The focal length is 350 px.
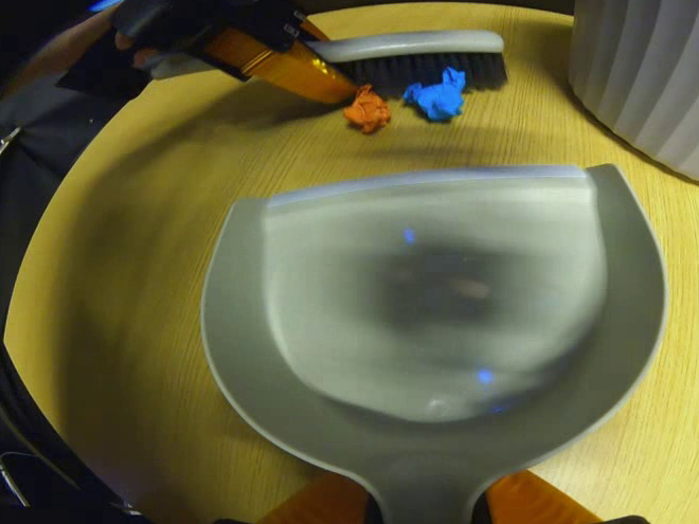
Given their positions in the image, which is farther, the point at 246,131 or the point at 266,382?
the point at 246,131

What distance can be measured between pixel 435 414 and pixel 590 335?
0.081 m

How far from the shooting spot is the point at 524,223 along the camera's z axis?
14.6 centimetres

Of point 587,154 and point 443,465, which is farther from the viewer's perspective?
point 587,154

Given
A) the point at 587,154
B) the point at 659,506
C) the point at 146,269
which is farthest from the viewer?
the point at 146,269

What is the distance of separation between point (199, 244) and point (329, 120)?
0.447 feet

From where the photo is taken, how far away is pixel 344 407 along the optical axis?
0.143 m

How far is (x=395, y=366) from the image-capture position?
14.5 centimetres

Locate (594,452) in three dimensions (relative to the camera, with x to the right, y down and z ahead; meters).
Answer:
(0.105, 0.095, 0.097)

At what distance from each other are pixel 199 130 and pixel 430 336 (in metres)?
0.317

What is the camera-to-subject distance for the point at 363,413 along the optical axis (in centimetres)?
13.9

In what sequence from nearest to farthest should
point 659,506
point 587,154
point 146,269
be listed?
point 659,506 < point 587,154 < point 146,269

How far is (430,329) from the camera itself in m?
0.146

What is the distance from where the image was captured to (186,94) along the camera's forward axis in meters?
0.375

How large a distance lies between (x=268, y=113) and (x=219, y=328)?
0.709ft

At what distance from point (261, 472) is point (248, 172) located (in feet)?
0.728

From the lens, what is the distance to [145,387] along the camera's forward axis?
0.197 m

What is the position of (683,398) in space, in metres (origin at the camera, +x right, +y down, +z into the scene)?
(0.155, 0.070, 0.088)

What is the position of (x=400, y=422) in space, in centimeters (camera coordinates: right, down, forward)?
(2.0, 7.9, 13.0)

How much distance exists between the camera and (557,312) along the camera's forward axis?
12.8 centimetres

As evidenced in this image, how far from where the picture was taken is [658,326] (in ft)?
0.277

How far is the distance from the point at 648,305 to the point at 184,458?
27.1 centimetres

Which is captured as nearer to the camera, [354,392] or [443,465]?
[443,465]
